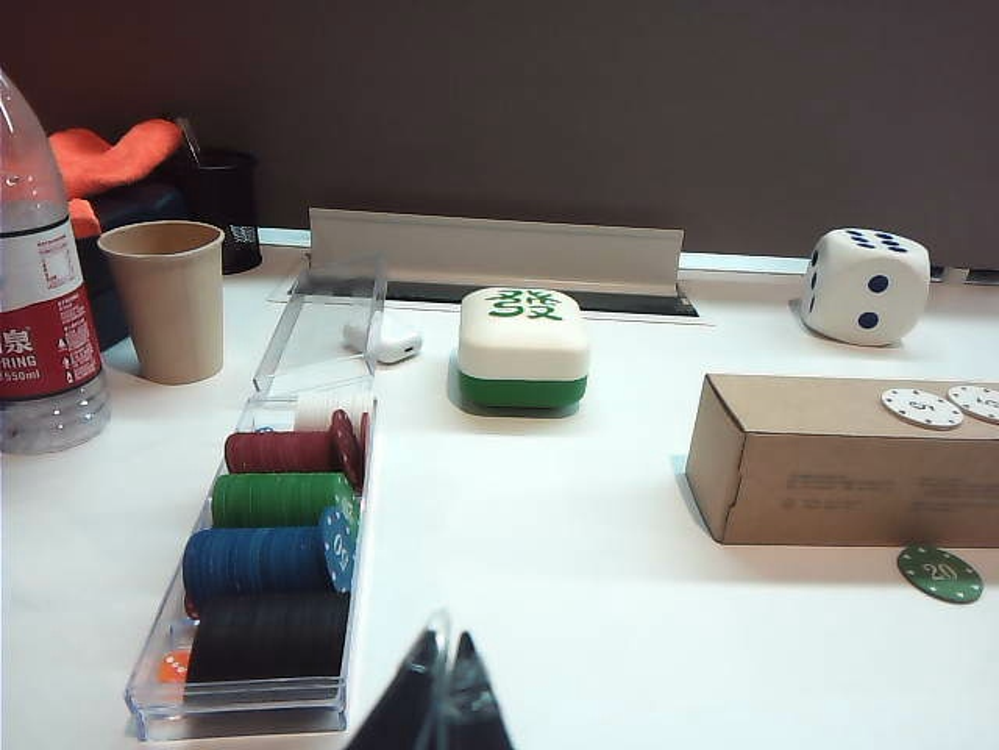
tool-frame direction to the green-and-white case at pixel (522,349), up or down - down
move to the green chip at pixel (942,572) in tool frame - 8.7 in right, then 7.0 in down, then 7.9 in forward
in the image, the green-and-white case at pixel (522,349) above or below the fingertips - above
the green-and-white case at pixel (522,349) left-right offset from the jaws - 0.5 in right
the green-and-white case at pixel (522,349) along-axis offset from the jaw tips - 13.1 in
